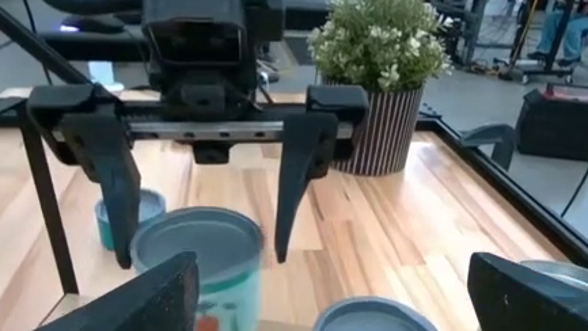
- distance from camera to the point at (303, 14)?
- ~966 millimetres
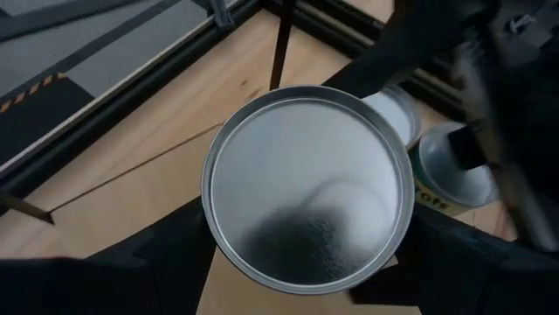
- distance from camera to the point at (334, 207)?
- ~93 millimetres
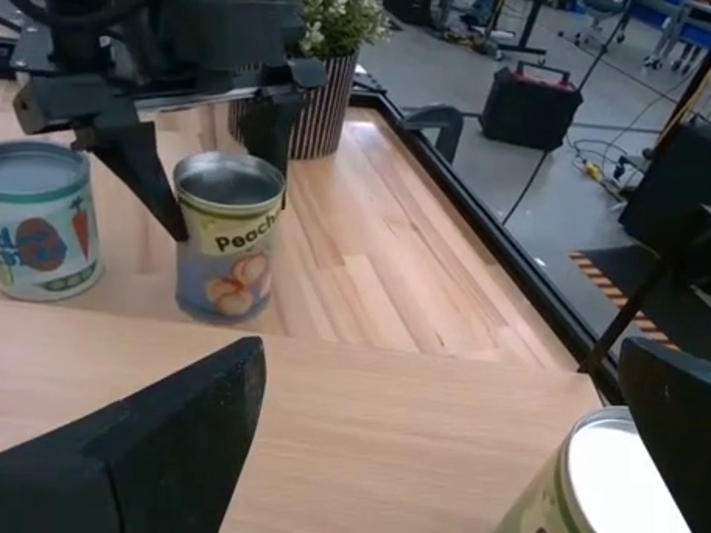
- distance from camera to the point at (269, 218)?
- ~330 millimetres
